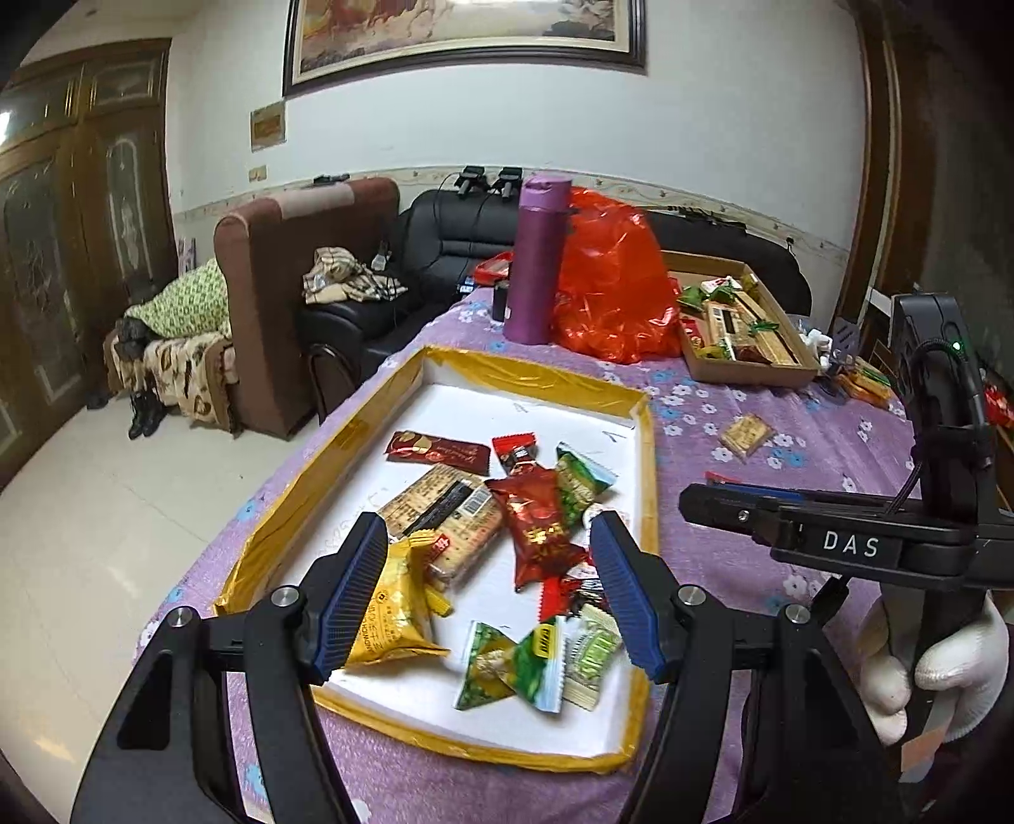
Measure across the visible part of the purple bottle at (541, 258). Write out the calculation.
True size ~ 5.9 cm
Endpoints: (513, 255), (561, 261)
Apparent size = sqrt((561 - 513)**2 + (261 - 255)**2) = 48 px
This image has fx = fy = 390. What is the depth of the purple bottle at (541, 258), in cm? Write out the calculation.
Distance from the camera = focal length * true size / apparent size = 390 * 5.9 / 48 = 47.9 cm
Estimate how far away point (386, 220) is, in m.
1.636
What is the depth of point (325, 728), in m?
0.141
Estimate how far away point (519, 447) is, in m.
0.313
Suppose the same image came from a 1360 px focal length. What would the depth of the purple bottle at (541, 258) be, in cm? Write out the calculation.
Distance from the camera = focal length * true size / apparent size = 1360 * 5.9 / 48 = 167.2 cm
